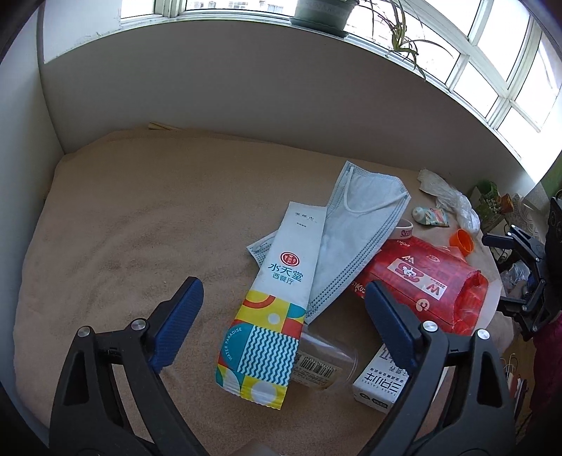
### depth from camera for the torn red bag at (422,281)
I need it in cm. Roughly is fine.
14 cm.

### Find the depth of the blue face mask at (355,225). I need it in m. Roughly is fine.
0.20 m.

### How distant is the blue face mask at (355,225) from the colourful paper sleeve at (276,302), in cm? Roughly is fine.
11 cm.

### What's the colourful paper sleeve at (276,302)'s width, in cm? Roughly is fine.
4 cm.

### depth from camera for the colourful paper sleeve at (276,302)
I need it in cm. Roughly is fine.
13 cm.

